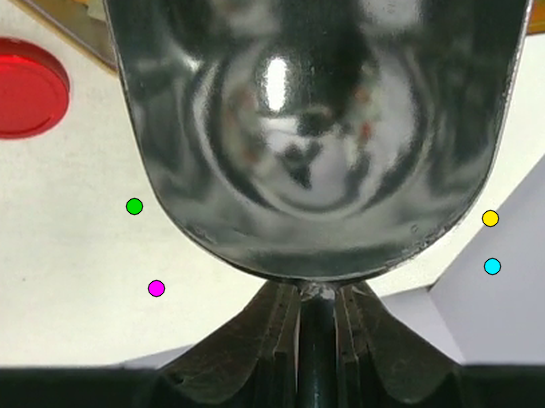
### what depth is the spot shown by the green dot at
43.4 cm.

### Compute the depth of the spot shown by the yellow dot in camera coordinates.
72.5 cm.

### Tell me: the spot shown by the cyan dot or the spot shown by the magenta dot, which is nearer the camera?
The spot shown by the magenta dot.

